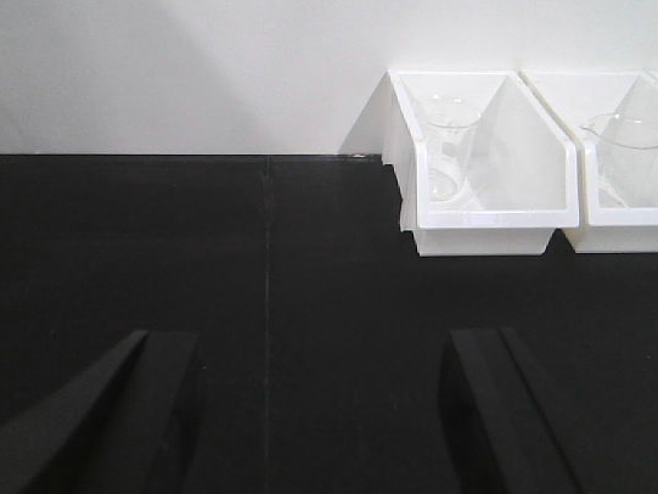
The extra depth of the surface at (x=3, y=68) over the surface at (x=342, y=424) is 7.8 inches.
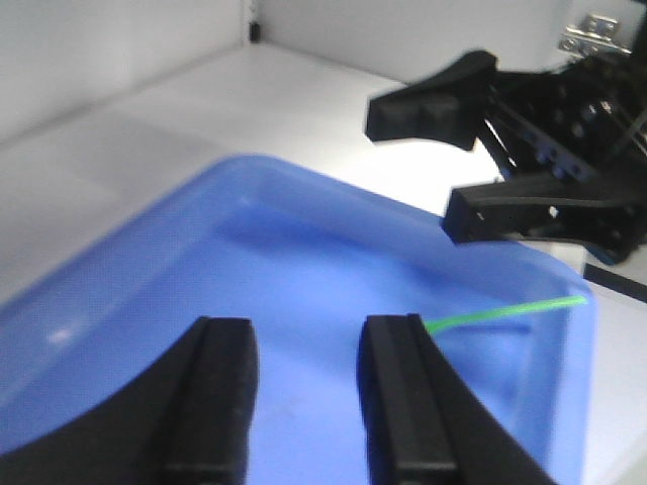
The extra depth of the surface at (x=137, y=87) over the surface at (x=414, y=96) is 11.0 inches.
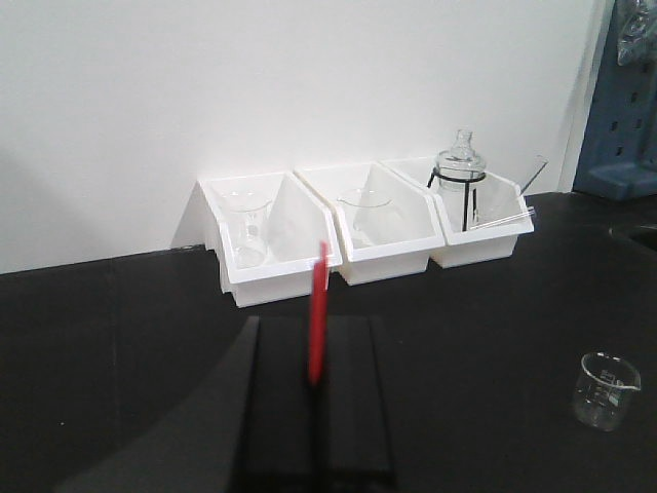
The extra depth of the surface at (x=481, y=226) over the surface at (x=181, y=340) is 9.6 inches.
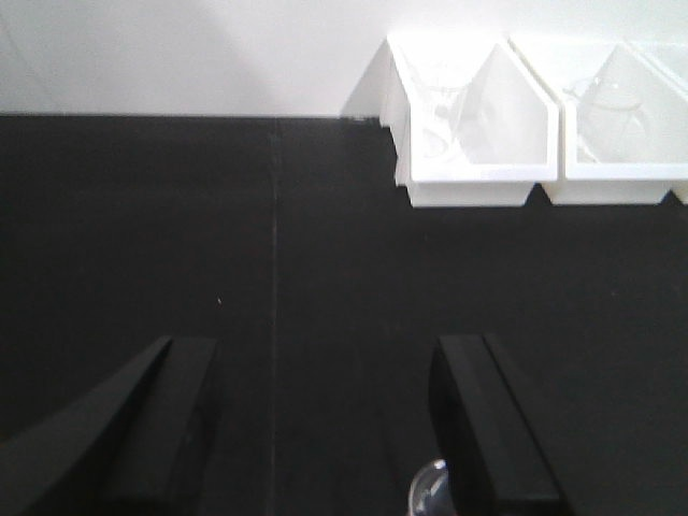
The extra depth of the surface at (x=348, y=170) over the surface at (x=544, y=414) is 21.4 inches.
